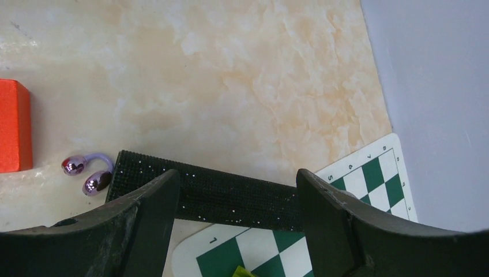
**Question:** How is the small glossy purple earbud positioned relative to the camera? Give its x, y, z in centimeters, where the axes are x right, y down, z forward.
**Answer:** (-10.8, 1.6, 15.7)

